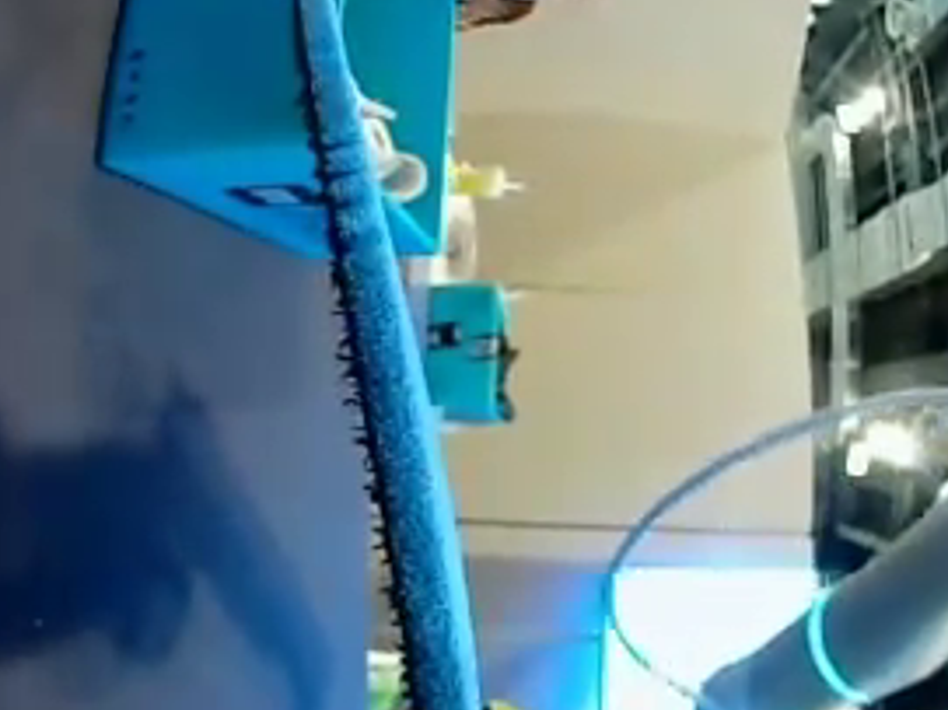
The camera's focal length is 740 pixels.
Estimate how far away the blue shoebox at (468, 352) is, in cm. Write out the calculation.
Real span ≈ 32.9 cm
Edges: (468, 285), (468, 421)
Span in pixels = 421 - 285 = 136 px
Depth = focal length * real span / span in pixels = 740 * 32.9 / 136 = 179.0 cm
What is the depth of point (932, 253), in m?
5.126
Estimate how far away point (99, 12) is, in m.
0.329
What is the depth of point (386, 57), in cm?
68.0
